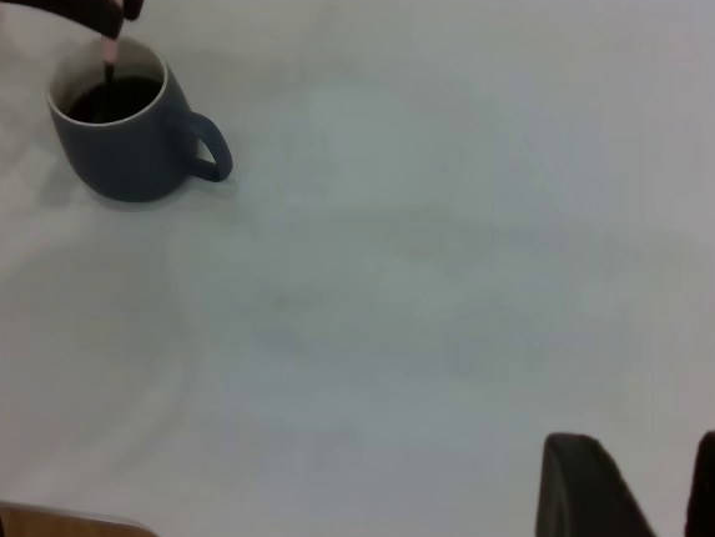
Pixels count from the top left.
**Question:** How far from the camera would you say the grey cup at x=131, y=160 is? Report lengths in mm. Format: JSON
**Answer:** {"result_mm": 537}

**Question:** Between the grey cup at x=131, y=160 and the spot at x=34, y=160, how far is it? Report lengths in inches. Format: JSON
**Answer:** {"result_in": 4.5}

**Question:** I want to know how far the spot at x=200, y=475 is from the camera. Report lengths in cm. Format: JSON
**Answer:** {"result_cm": 47.4}

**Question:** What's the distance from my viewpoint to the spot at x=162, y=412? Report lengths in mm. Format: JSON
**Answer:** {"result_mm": 495}

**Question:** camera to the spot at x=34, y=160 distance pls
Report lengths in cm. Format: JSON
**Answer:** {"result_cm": 59.9}

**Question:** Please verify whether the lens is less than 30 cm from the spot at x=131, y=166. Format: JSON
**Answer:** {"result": false}

